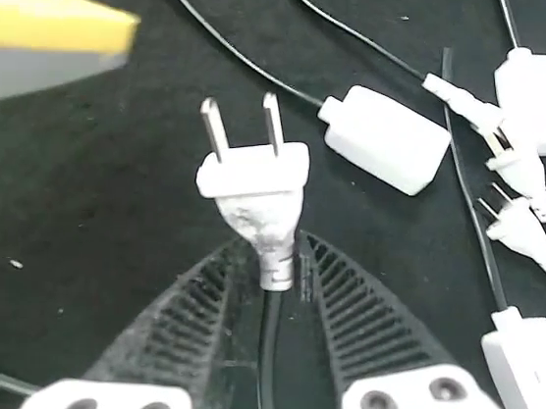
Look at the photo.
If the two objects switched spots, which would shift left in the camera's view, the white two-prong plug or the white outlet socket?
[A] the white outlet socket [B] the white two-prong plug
A
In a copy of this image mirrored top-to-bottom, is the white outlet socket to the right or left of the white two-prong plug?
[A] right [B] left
A
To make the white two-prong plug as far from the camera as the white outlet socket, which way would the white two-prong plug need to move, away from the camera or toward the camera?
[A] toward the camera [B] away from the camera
B
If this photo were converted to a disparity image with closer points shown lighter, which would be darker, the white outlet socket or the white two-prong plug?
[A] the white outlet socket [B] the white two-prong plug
A
